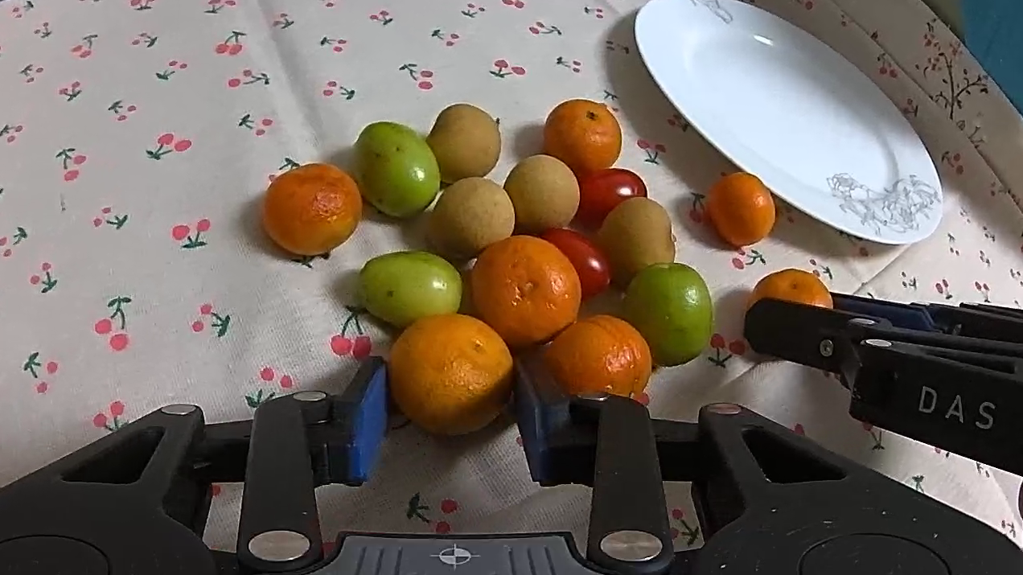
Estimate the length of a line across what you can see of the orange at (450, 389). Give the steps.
Actual size ≈ 3.2 cm
Endpoints: (450, 314), (450, 435)
Size in the image = 435 − 314 = 121 px
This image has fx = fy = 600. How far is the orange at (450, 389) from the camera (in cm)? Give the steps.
Distance from the camera = focal length × actual size / size in the image = 600 × 3.2 / 121 = 15.9 cm
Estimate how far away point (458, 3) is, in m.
0.303
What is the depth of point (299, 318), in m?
0.178
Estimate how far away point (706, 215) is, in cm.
23.9
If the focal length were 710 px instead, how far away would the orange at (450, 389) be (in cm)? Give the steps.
Distance from the camera = focal length × actual size / size in the image = 710 × 3.2 / 121 = 18.8 cm
